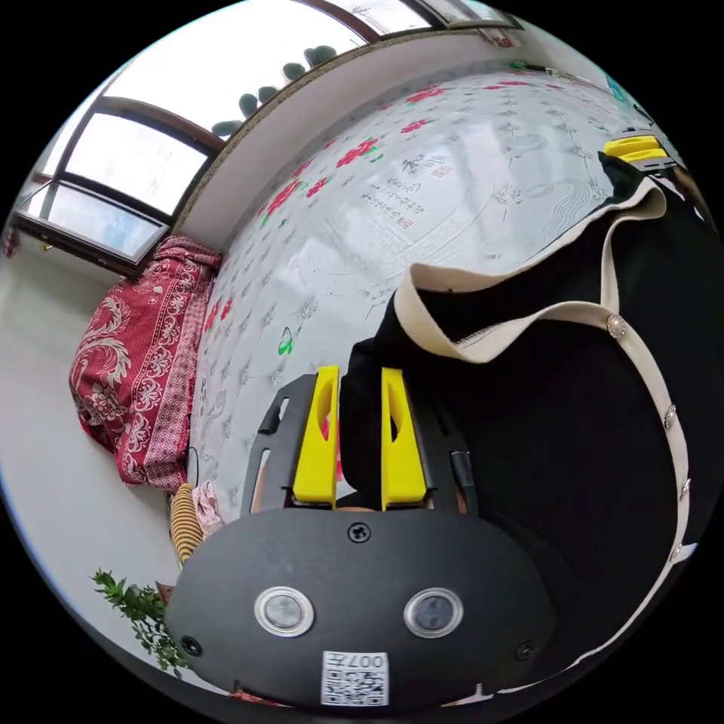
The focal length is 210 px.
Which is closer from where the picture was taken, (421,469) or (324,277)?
(421,469)

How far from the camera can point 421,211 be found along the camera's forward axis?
8.44 inches

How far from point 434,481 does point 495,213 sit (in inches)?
9.65

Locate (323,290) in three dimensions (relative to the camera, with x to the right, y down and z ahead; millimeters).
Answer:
(-58, -107, 277)

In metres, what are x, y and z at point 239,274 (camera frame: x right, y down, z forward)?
(-0.420, -0.311, 0.590)

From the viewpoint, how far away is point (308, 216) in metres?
0.402

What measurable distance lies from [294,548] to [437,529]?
3.8cm

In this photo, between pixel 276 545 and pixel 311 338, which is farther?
pixel 311 338

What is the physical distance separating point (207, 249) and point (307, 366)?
1198 millimetres

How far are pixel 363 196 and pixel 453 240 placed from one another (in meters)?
0.223

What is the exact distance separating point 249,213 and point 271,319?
3.373 feet

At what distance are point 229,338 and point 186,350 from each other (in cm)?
39.3

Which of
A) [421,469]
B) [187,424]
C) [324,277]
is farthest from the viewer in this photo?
[187,424]

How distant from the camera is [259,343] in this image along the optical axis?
1.150 ft

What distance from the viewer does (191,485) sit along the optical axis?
445mm

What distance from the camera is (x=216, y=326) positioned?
596 millimetres

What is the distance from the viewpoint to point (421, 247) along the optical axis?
0.660 ft

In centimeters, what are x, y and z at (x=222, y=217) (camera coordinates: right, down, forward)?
(-81.1, -85.5, 85.1)

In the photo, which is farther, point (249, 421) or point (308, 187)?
point (308, 187)

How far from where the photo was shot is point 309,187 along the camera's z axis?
482 mm

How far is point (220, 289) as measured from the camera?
0.720m

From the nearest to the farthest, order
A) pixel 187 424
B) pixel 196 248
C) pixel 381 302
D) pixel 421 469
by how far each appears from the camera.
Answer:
pixel 421 469 < pixel 381 302 < pixel 187 424 < pixel 196 248

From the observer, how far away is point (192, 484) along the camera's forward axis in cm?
44.4
